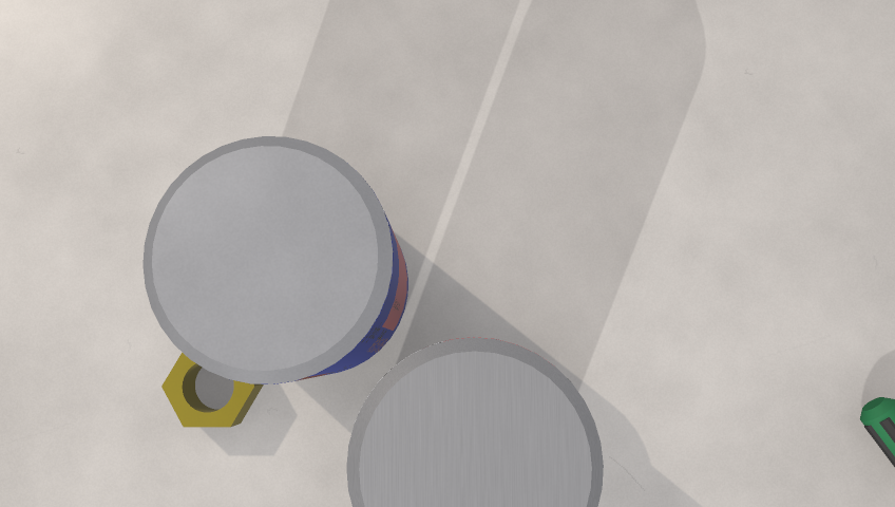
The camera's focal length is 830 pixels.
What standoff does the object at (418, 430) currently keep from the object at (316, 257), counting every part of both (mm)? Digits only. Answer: 12
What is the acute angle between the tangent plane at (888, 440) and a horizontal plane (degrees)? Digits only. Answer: 53
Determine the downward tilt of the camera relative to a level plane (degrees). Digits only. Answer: 83
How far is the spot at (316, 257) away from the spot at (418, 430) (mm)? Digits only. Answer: 58
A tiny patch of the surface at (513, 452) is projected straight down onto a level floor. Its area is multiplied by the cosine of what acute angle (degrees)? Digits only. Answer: 0
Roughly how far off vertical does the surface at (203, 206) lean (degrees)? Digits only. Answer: 90
